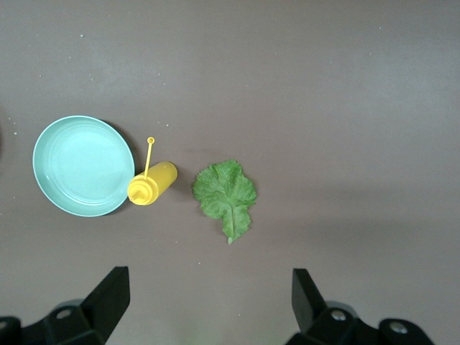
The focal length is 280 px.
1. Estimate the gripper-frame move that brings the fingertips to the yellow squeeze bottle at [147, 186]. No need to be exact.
Left 0.11 metres, up 0.01 metres, forward 0.25 metres
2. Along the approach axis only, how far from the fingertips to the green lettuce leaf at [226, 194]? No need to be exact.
0.39 metres
